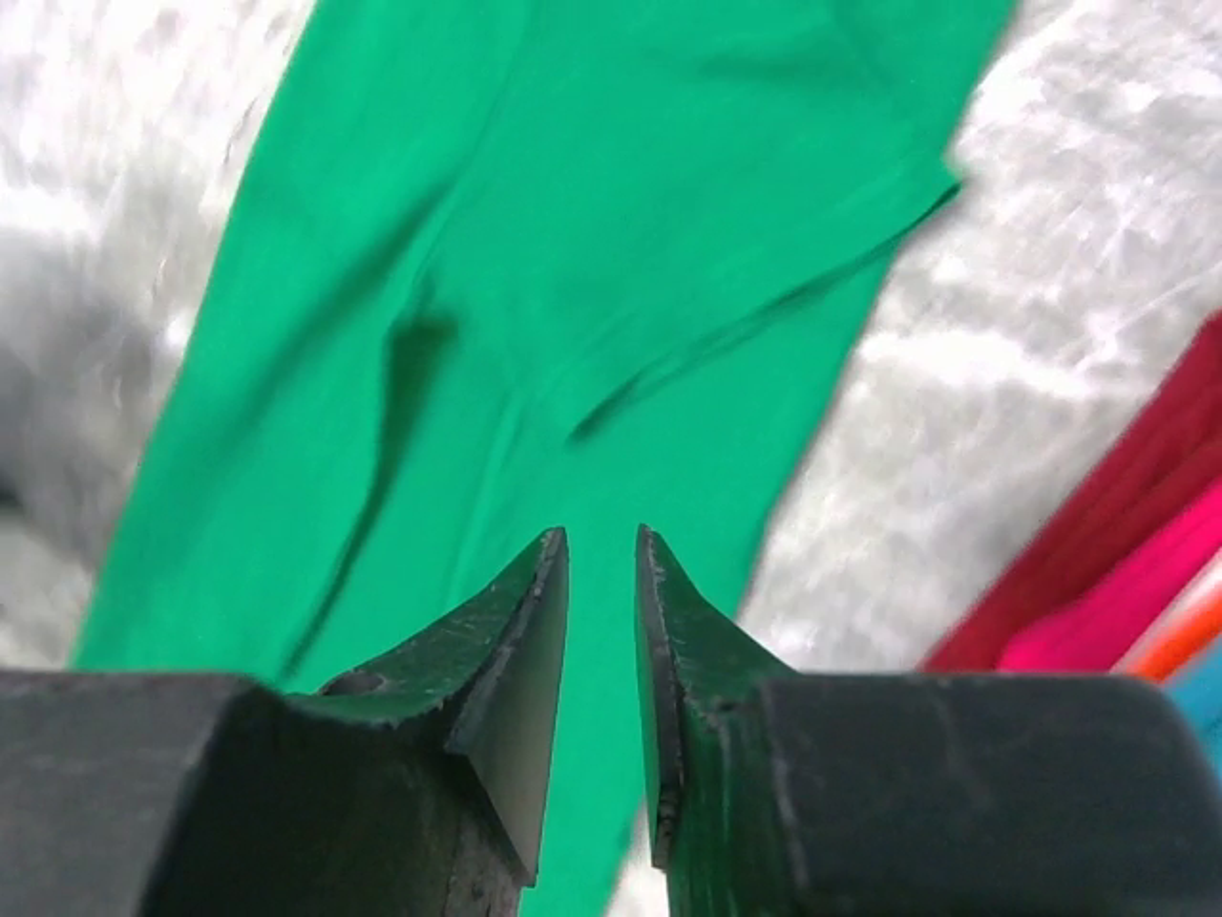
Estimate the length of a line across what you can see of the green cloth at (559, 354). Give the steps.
Real size ≈ 24.1 cm
Opposite edges: (239, 197), (792, 469)
Size in pixels = √((792 - 239)² + (469 - 197)²) = 616 px
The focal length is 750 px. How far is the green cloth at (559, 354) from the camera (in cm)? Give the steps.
Depth = focal length × real size / size in pixels = 750 × 24.1 / 616 = 29.3 cm
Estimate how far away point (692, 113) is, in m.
0.26
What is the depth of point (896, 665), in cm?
27.9
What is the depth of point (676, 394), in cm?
27.7
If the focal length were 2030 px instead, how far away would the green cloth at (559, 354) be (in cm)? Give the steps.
Depth = focal length × real size / size in pixels = 2030 × 24.1 / 616 = 79.4 cm
